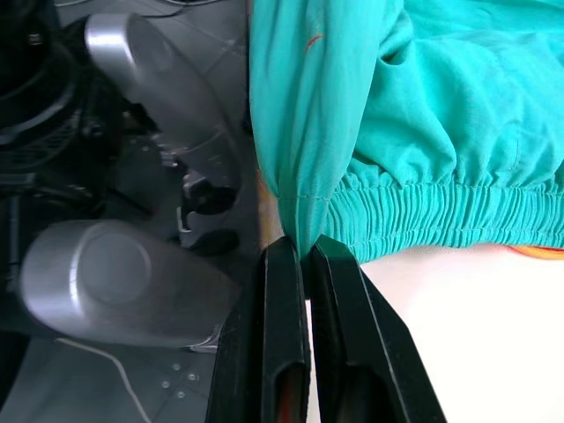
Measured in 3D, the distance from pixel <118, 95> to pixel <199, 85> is 14 centimeters.
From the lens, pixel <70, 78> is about 26 centimeters away.
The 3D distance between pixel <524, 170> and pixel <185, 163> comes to 49 centimeters.
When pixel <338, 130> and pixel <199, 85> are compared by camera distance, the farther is pixel <199, 85>.
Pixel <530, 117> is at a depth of 14 centimeters.
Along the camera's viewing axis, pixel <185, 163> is 55 centimeters out.
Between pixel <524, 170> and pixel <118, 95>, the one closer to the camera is pixel <524, 170>.
